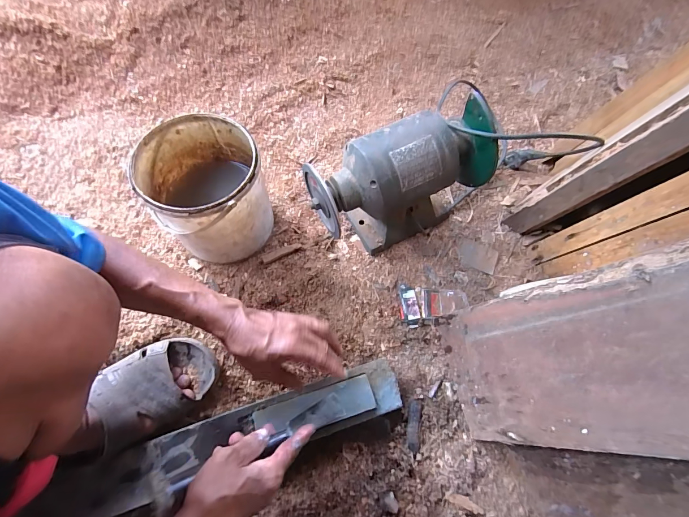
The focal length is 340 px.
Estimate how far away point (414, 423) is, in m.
0.519
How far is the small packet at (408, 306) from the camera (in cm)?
57.9
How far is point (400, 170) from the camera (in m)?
0.504
